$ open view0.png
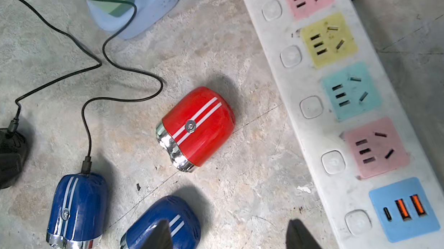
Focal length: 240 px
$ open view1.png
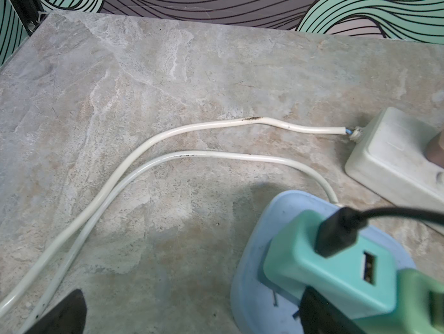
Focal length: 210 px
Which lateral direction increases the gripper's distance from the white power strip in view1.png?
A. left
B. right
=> A
